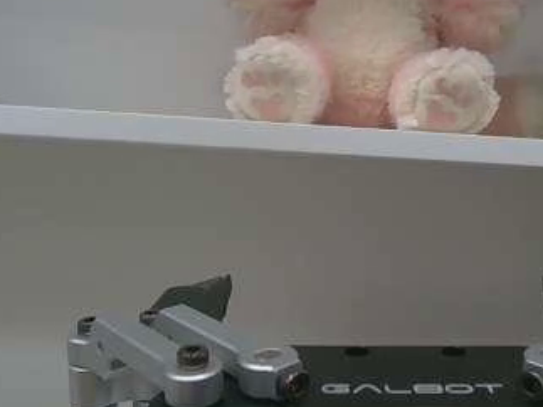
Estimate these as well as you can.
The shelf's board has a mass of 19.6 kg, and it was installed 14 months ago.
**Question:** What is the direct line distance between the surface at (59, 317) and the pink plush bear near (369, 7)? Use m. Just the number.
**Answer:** 0.419

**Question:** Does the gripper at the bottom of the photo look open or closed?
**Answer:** Only part of the gripper is in view, so I can't tell whether it is open or closed.

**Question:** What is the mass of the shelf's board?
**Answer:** 19.6 kg

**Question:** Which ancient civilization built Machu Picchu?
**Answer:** Machu Picchu was built by the Inca.

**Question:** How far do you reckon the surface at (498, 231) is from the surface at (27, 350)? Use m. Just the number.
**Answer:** 0.477

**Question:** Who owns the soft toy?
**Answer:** Can't tell from the photo

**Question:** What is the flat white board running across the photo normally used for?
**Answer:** Holding or storing things

